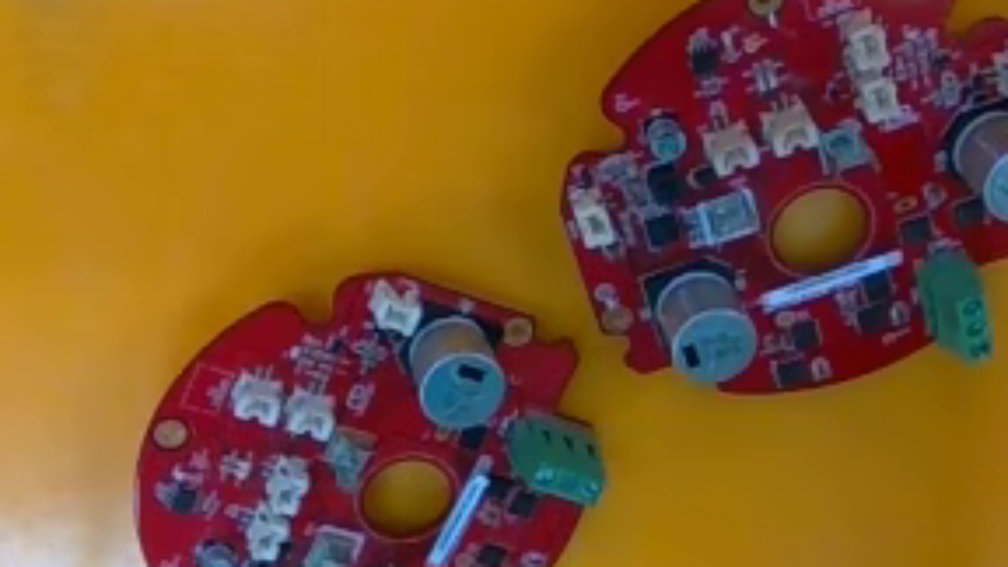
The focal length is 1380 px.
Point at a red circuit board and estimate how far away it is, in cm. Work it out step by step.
Location: (740, 106)
Endpoints: (564, 182), (952, 173)
Apparent size = √((952 - 564)² + (182 - 173)²) = 388 px
Physical size ≈ 7.4 cm
Distance = focal length · physical size / apparent size = 1380 · 7.4 / 388 = 26.3 cm
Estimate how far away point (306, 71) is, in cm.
25.9
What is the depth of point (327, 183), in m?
0.266
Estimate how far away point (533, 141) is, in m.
0.264
